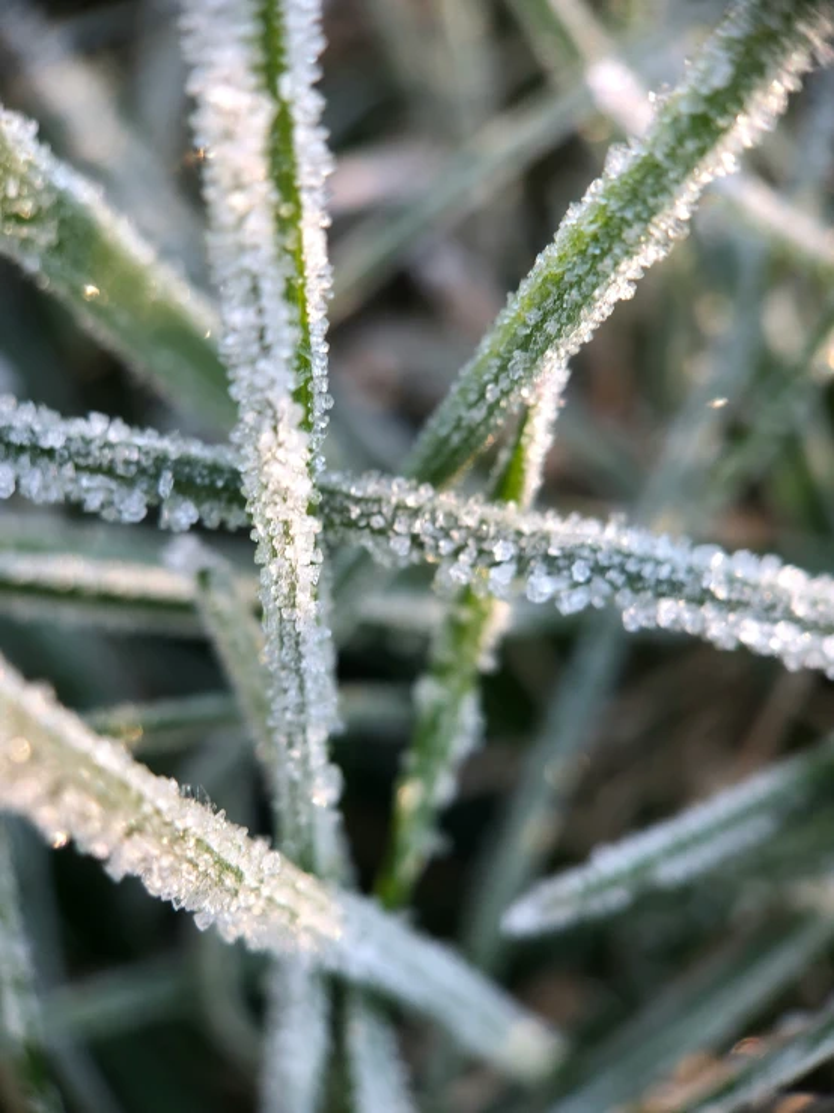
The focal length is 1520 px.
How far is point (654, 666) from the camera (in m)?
0.12
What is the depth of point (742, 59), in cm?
6.2
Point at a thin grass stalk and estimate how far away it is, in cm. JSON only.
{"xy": [602, 655], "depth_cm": 10.2}
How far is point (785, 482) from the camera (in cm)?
11.0
